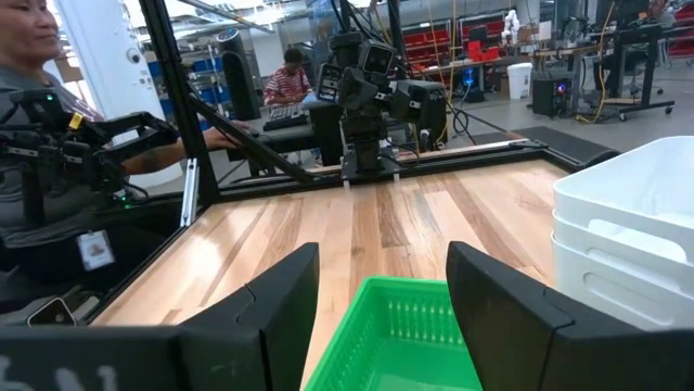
- the depth at the spot at pixel x=615, y=135?
- The spot at pixel x=615, y=135 lies at roughly 2.930 meters from the camera.
- Where along the depth axis is the spot at pixel x=393, y=96, counting from the camera?
- The spot at pixel x=393, y=96 is at a depth of 0.583 meters.
- So which is further, the spot at pixel x=612, y=214 or the spot at pixel x=557, y=26?
- Comparing how far the spot at pixel x=612, y=214 and the spot at pixel x=557, y=26 are from the camera, the farther is the spot at pixel x=557, y=26.
- Estimate depth: the spot at pixel x=200, y=163.
- From the lens, the spot at pixel x=200, y=163 is about 0.724 meters away.
- If I'm looking through this camera, how far away is the spot at pixel x=593, y=259?
- The camera sees the spot at pixel x=593, y=259 at a depth of 0.266 meters.
- How far back from the lens is the spot at pixel x=515, y=335?
- From where the picture was taken, the spot at pixel x=515, y=335 is about 0.069 meters away.
- how far between the spot at pixel x=515, y=335 and the spot at pixel x=593, y=259
- The 3D distance between the spot at pixel x=515, y=335 and the spot at pixel x=593, y=259 comes to 0.250 meters.
